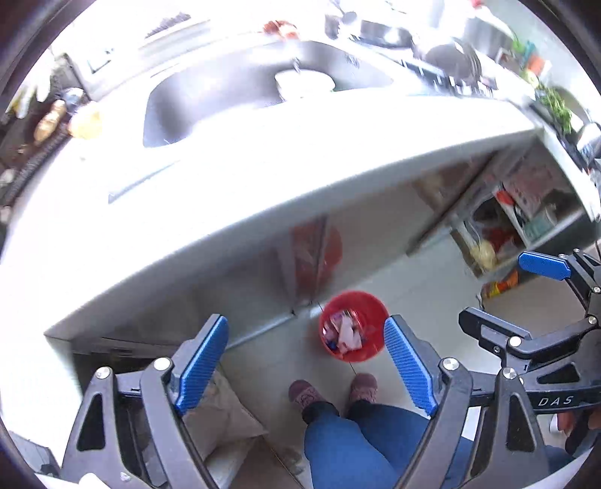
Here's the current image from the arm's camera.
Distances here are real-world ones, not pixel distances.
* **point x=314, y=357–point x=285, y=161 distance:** 0.764 m
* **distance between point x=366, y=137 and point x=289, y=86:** 0.320 m
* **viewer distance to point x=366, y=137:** 0.171 m
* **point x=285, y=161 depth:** 0.159 m
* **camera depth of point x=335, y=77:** 0.390 m
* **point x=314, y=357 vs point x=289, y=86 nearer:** Point x=289, y=86
